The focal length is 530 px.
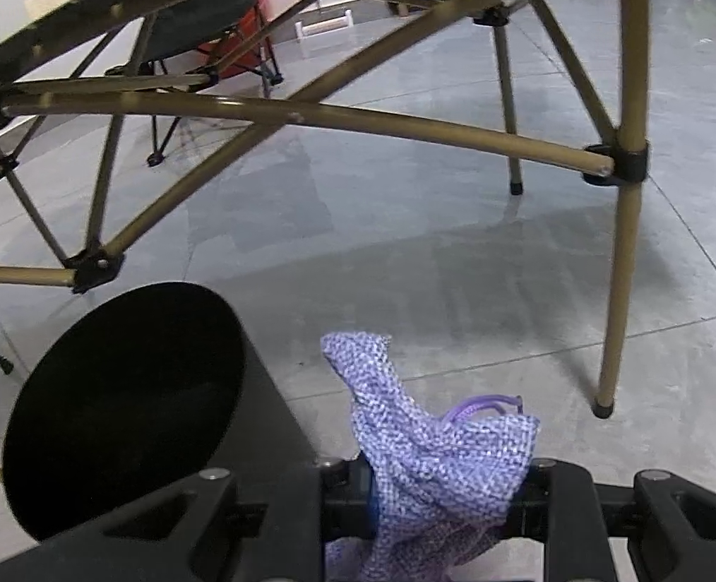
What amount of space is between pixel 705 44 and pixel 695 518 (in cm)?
163.6

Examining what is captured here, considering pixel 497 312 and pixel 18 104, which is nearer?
pixel 18 104

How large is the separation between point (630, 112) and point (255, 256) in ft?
2.225

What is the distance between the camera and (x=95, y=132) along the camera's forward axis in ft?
5.506

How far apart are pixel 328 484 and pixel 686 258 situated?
0.712m

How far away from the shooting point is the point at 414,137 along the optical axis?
0.297 metres

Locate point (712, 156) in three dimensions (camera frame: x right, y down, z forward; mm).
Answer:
(639, -260, 782)

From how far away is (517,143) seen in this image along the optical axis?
0.299 meters

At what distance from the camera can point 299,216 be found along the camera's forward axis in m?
0.917

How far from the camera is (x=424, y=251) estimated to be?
0.770 meters

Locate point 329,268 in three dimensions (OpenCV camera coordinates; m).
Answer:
(-0.044, -0.035, 0.793)

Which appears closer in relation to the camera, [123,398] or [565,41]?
[565,41]

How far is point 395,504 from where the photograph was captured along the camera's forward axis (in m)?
0.100

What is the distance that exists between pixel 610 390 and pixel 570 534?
47.4cm

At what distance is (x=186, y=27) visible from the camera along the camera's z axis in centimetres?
121.8

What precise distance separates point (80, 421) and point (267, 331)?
354 millimetres

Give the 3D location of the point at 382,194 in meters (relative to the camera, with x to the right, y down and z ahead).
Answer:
(0.040, -0.167, 0.901)

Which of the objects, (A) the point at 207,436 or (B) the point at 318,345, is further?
(B) the point at 318,345

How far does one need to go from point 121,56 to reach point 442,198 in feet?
5.388

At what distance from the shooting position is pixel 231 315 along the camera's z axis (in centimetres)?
35.2

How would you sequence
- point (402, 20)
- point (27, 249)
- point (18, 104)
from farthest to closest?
1. point (402, 20)
2. point (27, 249)
3. point (18, 104)

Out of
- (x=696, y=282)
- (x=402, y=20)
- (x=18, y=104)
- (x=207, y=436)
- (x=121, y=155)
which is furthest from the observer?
(x=402, y=20)

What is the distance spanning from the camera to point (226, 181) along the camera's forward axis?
3.571 ft
